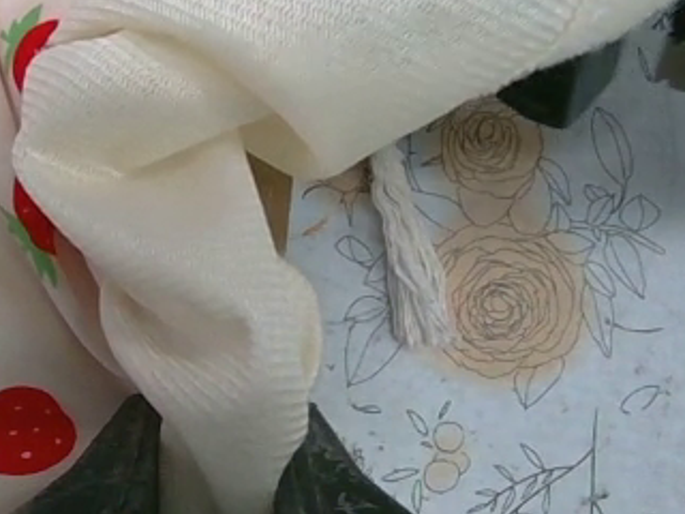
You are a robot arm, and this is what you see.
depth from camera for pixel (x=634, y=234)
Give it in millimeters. Around 247 millimeters
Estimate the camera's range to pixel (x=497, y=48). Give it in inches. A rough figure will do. Around 4 inches
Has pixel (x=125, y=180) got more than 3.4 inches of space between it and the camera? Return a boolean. True
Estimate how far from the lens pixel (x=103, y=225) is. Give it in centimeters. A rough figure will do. Around 11 centimeters
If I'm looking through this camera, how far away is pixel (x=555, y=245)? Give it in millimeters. Around 248 millimeters
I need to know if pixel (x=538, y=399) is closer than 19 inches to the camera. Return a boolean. True
